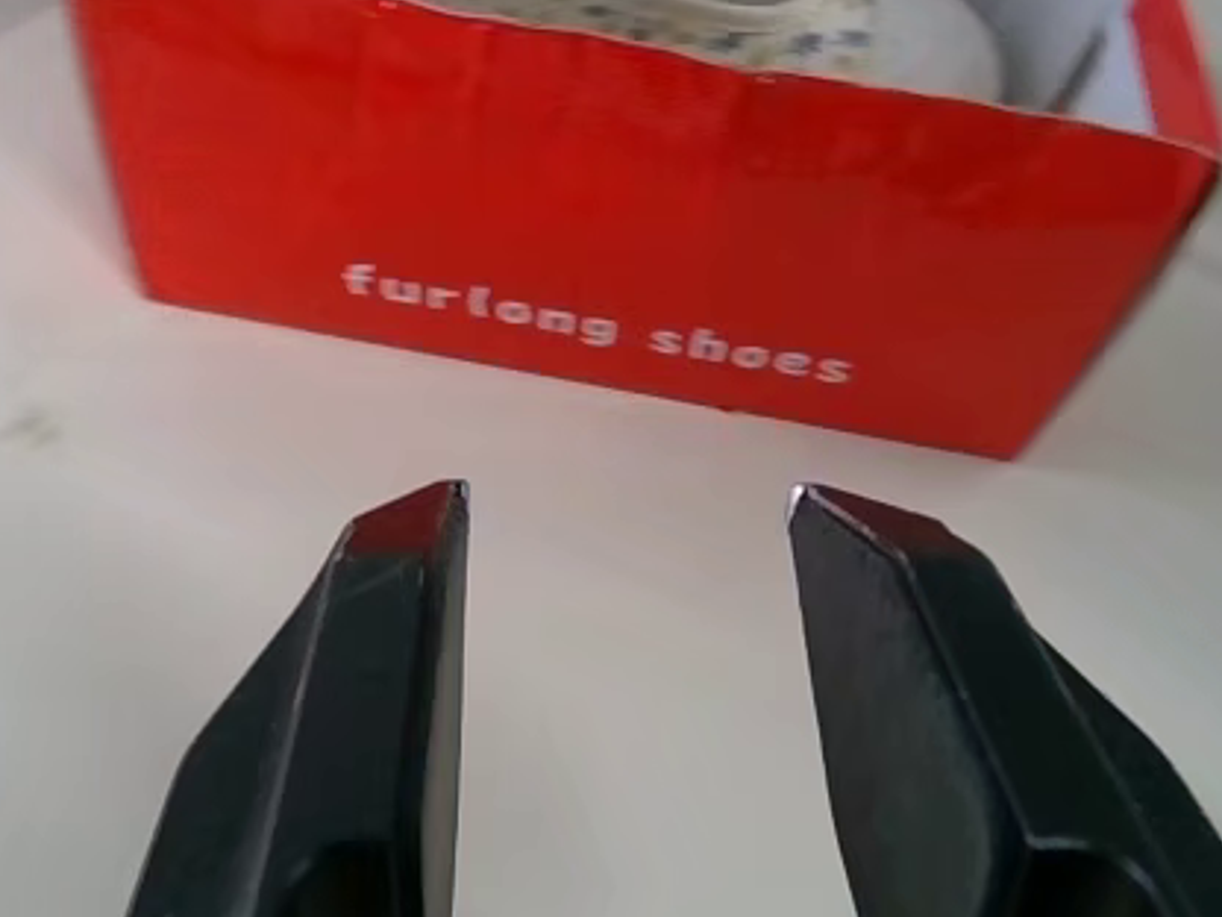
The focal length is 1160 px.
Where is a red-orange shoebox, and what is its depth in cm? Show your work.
Pixel: (348, 163)
Edge pixels: (98, 107), (1214, 107)
Size in the image = 1214 - 98 = 1116 px
True size ≈ 20.1 cm
Distance = focal length × true size / size in the image = 1160 × 20.1 / 1116 = 20.9 cm
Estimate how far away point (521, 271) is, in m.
0.23
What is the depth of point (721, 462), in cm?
24.0
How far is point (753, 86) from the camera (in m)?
0.19
